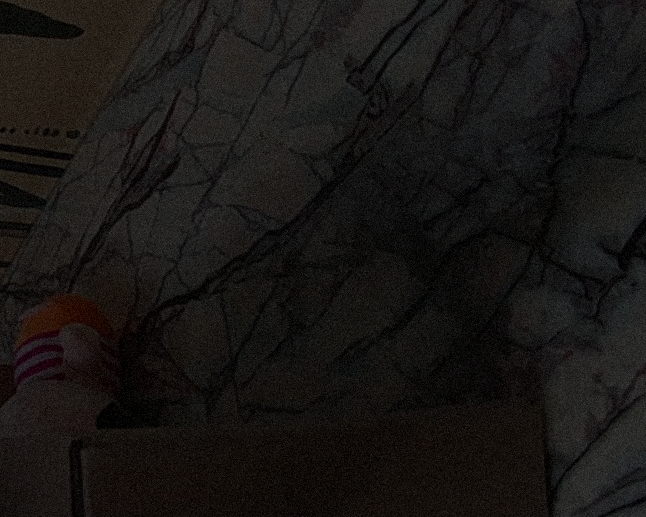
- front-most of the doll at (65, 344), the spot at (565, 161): The spot at (565, 161)
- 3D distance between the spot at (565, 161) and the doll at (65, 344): 12.9 inches
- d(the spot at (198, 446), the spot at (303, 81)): 10.4 inches
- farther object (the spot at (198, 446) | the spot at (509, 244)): The spot at (509, 244)
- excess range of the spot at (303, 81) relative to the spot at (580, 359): 5.8 inches
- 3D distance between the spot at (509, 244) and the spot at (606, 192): 1.8 inches
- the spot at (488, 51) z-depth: 11.9 inches
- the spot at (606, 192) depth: 10.1 inches
